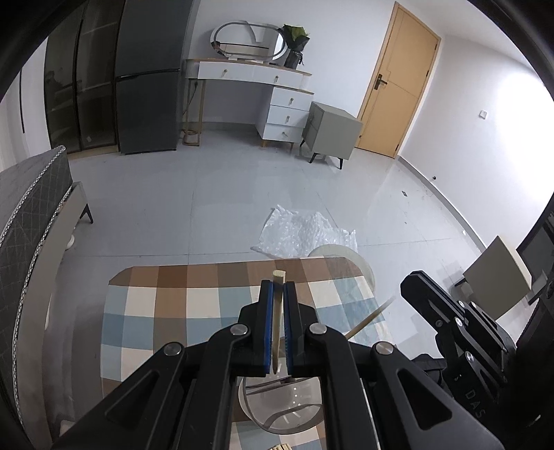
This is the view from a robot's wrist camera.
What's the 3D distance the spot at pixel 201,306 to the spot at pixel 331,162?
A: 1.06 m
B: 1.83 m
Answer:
B
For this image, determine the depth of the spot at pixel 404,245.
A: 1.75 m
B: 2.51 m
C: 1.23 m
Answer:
C
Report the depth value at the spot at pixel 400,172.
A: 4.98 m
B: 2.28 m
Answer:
B
